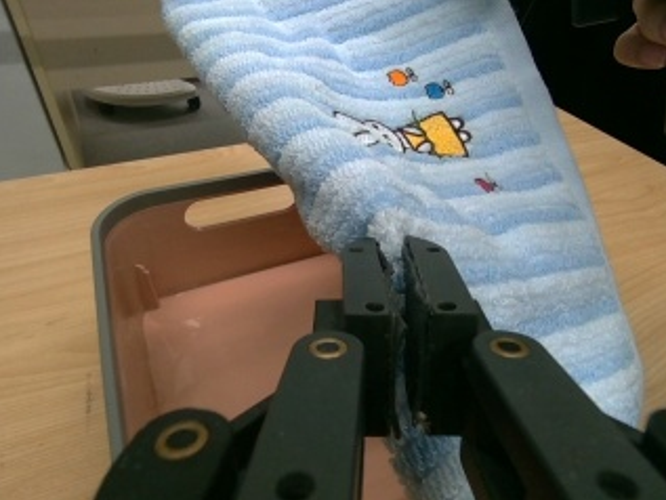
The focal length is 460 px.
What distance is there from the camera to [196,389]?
11.12 inches

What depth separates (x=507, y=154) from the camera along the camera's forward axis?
0.178 meters

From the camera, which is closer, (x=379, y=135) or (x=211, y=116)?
(x=379, y=135)

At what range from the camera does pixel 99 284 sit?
23.0cm

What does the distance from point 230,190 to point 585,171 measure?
1.397 feet

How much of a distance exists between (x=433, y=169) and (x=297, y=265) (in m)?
0.215

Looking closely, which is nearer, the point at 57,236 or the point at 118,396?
the point at 118,396

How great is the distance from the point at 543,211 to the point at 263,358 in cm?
20.3

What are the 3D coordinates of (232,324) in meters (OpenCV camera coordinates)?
(-0.071, 0.053, 0.323)

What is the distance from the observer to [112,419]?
0.177 meters

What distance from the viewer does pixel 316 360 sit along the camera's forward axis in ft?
0.219

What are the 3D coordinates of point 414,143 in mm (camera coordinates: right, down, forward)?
(32, -41, 176)

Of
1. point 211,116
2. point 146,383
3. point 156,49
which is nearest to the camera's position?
point 146,383

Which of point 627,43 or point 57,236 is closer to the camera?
point 627,43

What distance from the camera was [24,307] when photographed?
0.328 metres

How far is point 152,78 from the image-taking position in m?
1.310

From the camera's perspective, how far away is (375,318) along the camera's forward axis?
3.08 inches

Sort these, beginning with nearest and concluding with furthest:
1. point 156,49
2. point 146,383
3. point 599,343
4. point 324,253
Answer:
1. point 599,343
2. point 146,383
3. point 324,253
4. point 156,49

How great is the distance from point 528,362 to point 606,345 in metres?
0.107

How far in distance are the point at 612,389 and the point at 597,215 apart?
37.6 centimetres

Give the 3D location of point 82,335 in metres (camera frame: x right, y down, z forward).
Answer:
(-0.171, 0.058, 0.312)

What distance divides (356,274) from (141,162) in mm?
451

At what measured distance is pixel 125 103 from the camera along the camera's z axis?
174.9 centimetres
